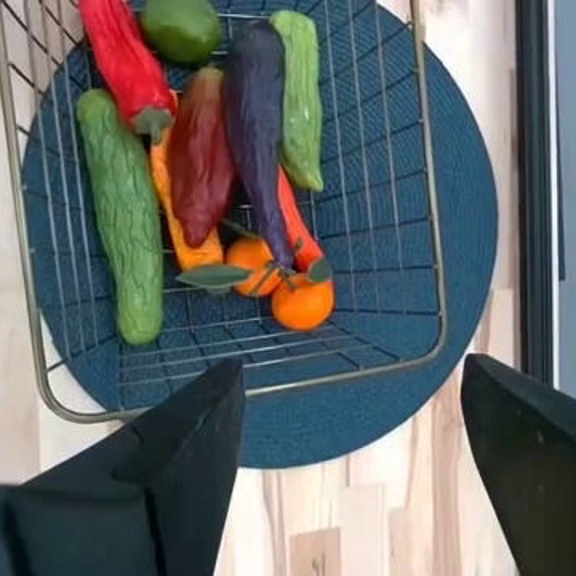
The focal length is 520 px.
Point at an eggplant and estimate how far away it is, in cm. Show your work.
Pixel: (253, 74)
Edge pixels: (229, 146), (281, 144)
Span in pixels = √((281 - 229)² + (146 - 144)²) = 52 px
Real span ≈ 3.3 cm
Distance from the camera = focal length · real span / span in pixels = 520 · 3.3 / 52 = 33.0 cm
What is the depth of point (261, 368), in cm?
39.7
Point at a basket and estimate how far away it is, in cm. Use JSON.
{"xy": [378, 327], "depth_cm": 43.0}
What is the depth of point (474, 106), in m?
0.460
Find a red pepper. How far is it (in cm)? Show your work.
Pixel: (128, 64)
Edge pixels: (105, 78), (152, 55)
Span in pixels = √((152 - 105)² + (78 - 55)²) = 52 px
Real span ≈ 3.3 cm
Distance from the camera = focal length · real span / span in pixels = 520 · 3.3 / 52 = 33.0 cm
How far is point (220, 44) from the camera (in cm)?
38.4
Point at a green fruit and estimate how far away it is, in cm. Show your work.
Pixel: (114, 149)
Edge pixels: (104, 92), (151, 340)
Span in pixels = √((151 - 104)² + (340 - 92)²) = 252 px
Real span ≈ 16.3 cm
Distance from the camera = focal length · real span / span in pixels = 520 · 16.3 / 252 = 33.6 cm
